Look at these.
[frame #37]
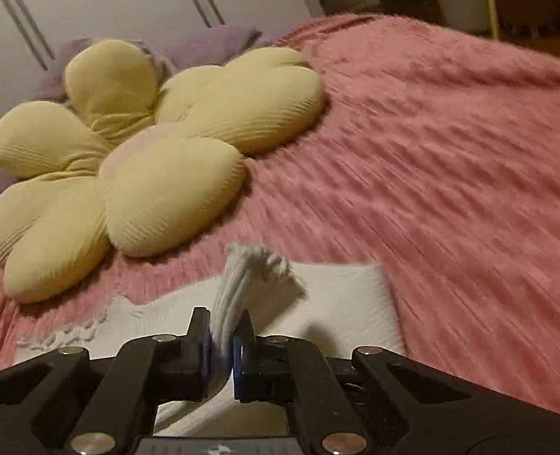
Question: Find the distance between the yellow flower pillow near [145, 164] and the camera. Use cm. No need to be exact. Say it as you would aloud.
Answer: forty-two centimetres

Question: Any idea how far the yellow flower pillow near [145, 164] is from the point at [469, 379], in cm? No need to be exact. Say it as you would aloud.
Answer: thirty-six centimetres

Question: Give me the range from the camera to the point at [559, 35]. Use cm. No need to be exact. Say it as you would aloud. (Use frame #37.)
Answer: one hundred fifty-four centimetres

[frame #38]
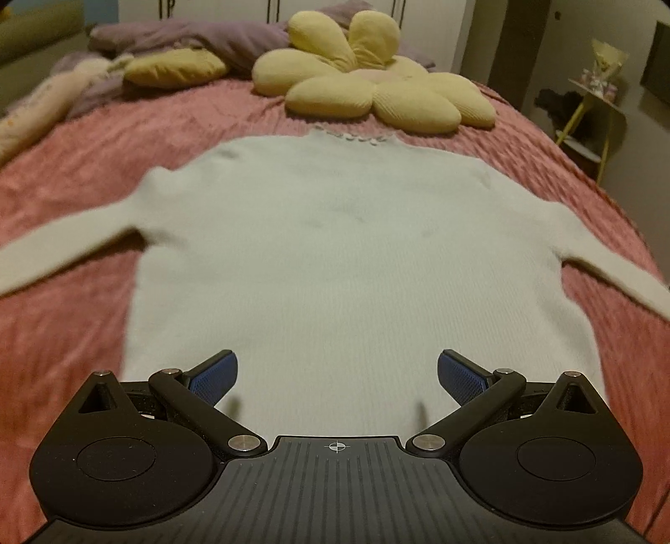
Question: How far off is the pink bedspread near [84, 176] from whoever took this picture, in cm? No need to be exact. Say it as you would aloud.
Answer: thirty-four centimetres

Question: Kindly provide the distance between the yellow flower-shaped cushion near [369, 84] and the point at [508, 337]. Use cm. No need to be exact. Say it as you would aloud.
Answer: fifty-one centimetres

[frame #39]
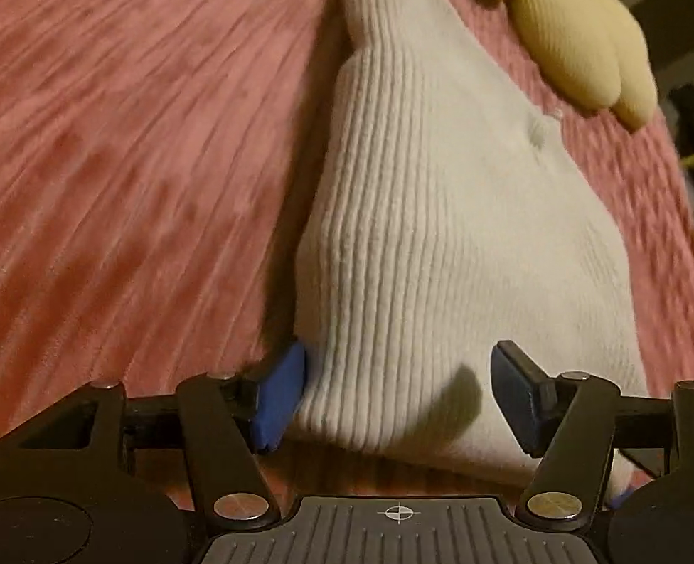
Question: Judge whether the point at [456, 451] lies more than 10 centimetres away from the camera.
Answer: yep

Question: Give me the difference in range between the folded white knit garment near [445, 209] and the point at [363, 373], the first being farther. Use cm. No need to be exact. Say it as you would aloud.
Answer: three centimetres

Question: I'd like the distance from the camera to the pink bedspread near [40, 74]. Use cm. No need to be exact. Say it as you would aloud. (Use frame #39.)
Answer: fifteen centimetres

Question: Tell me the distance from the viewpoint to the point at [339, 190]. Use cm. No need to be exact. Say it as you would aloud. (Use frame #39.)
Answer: eighteen centimetres

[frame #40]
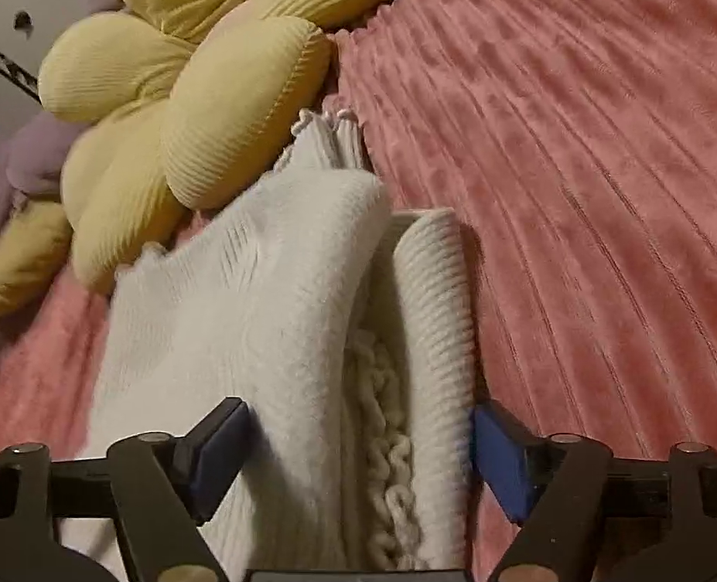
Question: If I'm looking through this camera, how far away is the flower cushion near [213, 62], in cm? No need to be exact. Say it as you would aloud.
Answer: thirty-eight centimetres

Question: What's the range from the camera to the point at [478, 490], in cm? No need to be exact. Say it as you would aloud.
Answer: fourteen centimetres

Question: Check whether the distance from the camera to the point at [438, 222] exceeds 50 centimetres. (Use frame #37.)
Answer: nope

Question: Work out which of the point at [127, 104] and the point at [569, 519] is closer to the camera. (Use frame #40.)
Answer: the point at [569, 519]

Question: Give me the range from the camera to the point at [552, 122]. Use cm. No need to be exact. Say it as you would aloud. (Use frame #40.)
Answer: eighteen centimetres

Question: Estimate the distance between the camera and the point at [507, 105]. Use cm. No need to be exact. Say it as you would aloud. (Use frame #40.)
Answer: twenty centimetres

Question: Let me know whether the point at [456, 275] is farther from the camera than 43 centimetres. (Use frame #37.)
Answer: nope

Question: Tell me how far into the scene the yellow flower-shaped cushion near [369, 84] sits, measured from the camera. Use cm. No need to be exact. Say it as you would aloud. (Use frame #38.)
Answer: fifty-one centimetres

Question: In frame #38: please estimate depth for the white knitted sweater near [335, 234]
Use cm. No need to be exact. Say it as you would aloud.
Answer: twenty-eight centimetres

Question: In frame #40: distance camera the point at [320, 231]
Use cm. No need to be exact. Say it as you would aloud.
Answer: seventeen centimetres

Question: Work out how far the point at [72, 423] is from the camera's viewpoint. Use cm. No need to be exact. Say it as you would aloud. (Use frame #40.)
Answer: forty-two centimetres

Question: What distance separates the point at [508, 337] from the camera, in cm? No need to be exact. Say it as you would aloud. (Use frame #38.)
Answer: twenty-two centimetres

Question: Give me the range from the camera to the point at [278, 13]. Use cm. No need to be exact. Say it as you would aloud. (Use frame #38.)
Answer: one hundred forty-eight centimetres

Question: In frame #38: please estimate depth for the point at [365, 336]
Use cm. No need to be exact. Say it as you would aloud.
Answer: twenty-one centimetres

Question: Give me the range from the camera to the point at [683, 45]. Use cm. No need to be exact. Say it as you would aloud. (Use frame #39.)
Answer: two hundred sixty-four centimetres

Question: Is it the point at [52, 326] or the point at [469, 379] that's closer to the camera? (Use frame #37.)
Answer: the point at [469, 379]

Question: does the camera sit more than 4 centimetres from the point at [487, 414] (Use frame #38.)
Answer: yep

